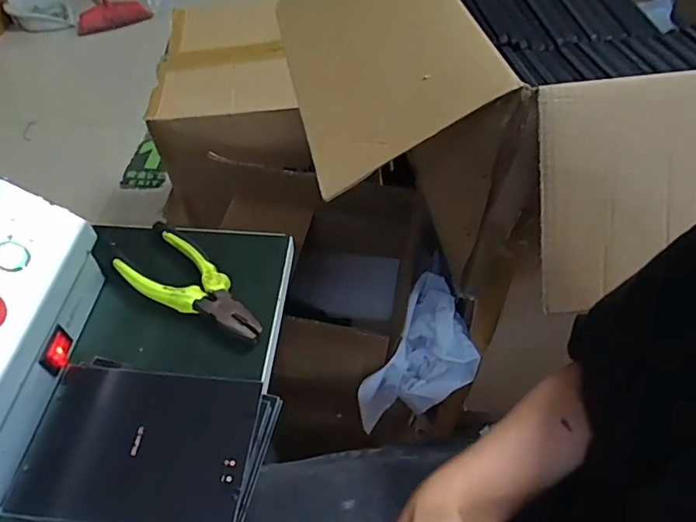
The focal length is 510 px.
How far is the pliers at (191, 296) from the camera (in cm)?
42.5
